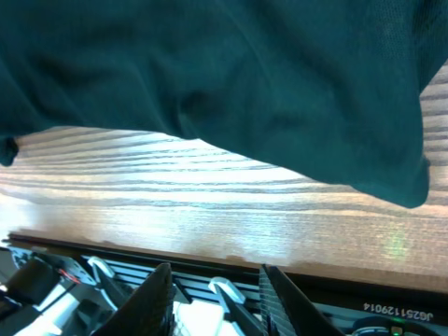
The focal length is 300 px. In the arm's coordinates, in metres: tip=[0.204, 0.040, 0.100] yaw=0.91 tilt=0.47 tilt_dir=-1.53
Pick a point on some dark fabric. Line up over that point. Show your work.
Dark fabric: at (287, 79)
Going straight down, the gripper lands at: (292, 113)
Error right in the image ≈ -0.005 m
Error up in the image ≈ 0.020 m
Image right, in the arm's axes = (cos(yaw), sin(yaw)) = (cos(0.91), sin(0.91)) = (0.614, 0.790)
Image up, in the arm's axes = (-sin(yaw), cos(yaw)) = (-0.790, 0.614)
Move = error right × image right + error up × image up = -0.005 × (0.614, 0.790) + 0.020 × (-0.790, 0.614) = (-0.019, 0.008) m
Goal = tip + move = (0.204, 0.040) + (-0.019, 0.008) = (0.185, 0.048) m
Length of the move = √((-0.019)² + 0.008²) = 0.021 m
Lined up already (within 0.02 m)? 0.021 ≥ 0.02, so no
